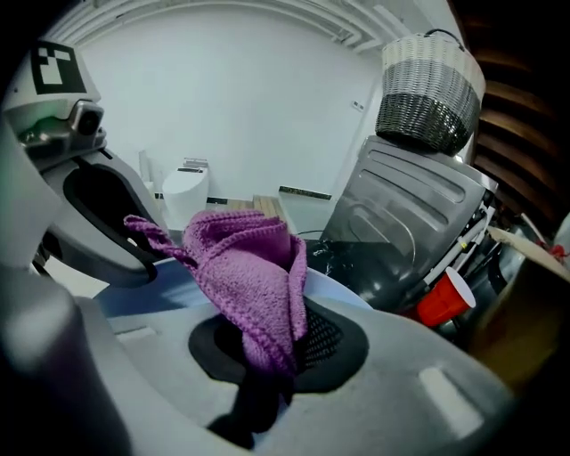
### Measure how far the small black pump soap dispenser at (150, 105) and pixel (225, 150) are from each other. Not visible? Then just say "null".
null

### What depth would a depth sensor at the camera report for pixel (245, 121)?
Approximately 4.2 ft

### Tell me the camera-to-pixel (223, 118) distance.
Approximately 3.9 ft

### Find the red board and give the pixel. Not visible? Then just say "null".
null

